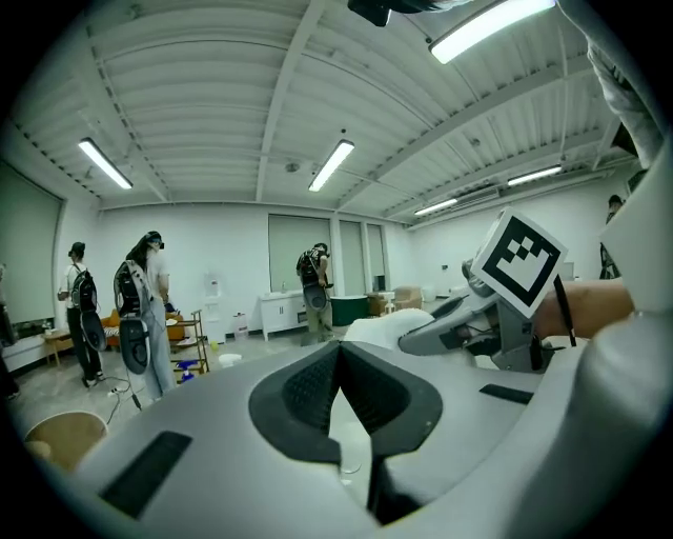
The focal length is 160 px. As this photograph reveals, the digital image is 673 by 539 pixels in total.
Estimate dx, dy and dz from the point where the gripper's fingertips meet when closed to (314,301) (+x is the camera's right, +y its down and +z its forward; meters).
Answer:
(-0.367, 0.520, 2.329)

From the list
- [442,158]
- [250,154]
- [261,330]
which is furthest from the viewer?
[261,330]

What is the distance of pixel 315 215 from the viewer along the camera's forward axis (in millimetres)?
3894

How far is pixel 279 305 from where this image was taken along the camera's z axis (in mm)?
2756

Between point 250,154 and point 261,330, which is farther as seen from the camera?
point 261,330

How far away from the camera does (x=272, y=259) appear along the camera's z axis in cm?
334.6

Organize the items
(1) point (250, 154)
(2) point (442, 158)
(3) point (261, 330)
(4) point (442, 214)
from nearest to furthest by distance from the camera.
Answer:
(1) point (250, 154), (2) point (442, 158), (3) point (261, 330), (4) point (442, 214)

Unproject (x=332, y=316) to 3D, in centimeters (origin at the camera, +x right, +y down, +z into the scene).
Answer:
(-11.0, 110.6, 333.0)

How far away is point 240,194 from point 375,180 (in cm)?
269.8

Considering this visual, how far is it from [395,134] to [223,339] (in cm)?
433.8

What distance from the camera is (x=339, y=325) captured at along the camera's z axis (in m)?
3.259

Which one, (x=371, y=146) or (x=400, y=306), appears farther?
(x=400, y=306)

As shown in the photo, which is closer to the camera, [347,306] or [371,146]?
[371,146]

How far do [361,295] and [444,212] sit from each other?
3.572 metres

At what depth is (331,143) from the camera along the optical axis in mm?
1929

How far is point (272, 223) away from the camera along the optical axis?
134.63 inches

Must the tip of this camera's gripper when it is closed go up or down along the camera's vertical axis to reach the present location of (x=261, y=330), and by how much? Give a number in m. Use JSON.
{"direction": "down", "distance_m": 1.283}

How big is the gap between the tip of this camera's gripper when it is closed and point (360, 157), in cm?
282.3

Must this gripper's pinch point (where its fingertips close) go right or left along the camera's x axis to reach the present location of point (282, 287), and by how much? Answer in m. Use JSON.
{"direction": "left", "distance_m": 1.192}

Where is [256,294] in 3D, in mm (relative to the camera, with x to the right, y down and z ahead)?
(-1662, 595, 3000)

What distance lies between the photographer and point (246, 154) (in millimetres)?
1797

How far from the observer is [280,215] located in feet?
11.510

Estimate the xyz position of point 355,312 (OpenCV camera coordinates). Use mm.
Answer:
(404, 1060, 3480)

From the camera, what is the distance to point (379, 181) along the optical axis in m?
2.763

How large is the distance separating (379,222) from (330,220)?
172.3 cm

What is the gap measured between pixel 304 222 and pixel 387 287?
127.60 inches

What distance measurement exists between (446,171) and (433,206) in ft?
3.857
